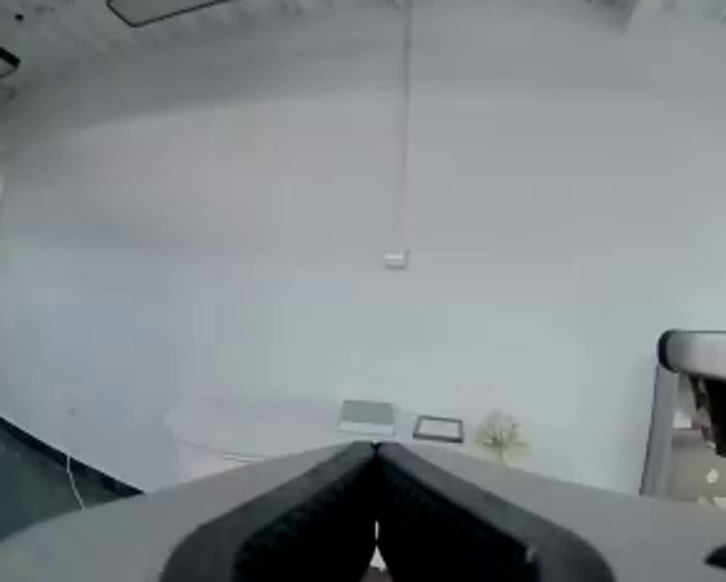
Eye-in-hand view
the depth at the table at (299,434), in m? Format: JSON
=> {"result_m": 1.05}
How far does point (130,344) lie from the point of view of this shot, in m? Format: JSON
=> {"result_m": 1.74}
How far away does point (622,98) sit from the point where this was shot, in m? Format: JSON
=> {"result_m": 1.25}
Which of point (513,83) and point (234,222) is the camera farther from? Format: JSON
=> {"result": "point (234,222)"}
Now determine: point (115,473) or point (369,391), which is farther from the camera? Format: JSON
=> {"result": "point (115,473)"}
How far is the table at (299,434) located from point (217,202), in m? Format: JSON
=> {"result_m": 1.13}
